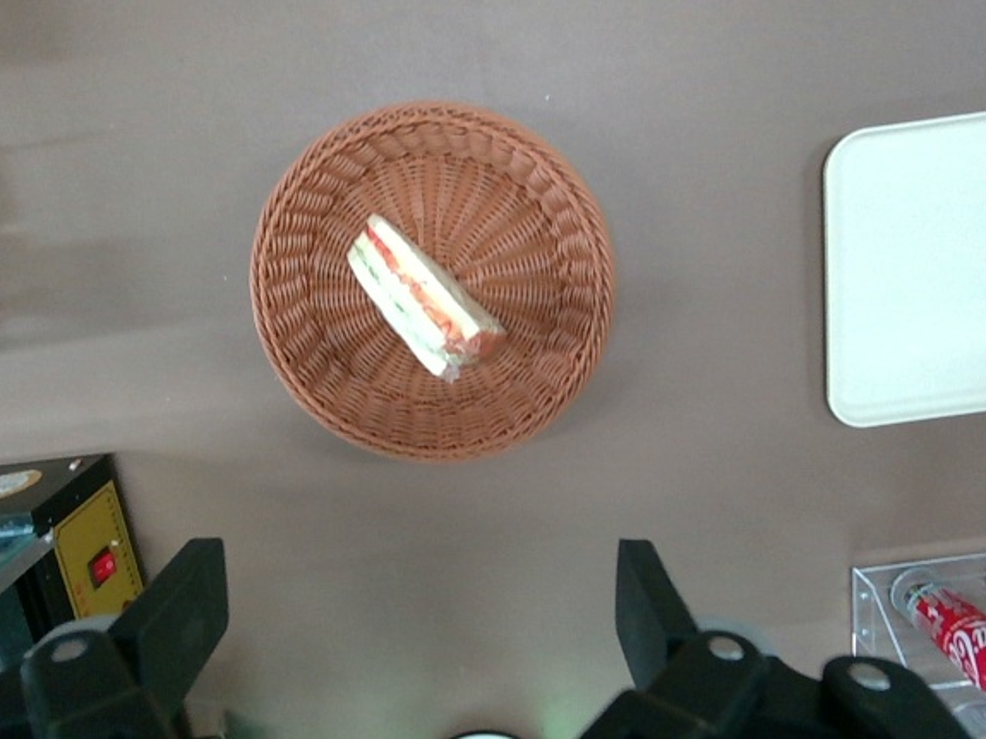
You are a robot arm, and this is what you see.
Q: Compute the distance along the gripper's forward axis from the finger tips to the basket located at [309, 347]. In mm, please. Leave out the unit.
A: 413
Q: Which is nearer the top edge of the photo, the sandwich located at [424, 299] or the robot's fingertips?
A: the sandwich located at [424, 299]
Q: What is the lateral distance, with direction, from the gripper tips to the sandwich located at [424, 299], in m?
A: left: 0.025
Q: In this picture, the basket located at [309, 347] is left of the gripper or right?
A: left
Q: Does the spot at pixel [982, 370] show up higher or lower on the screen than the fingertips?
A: higher
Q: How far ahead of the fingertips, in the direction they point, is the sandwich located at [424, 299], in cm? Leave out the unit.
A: 34.4
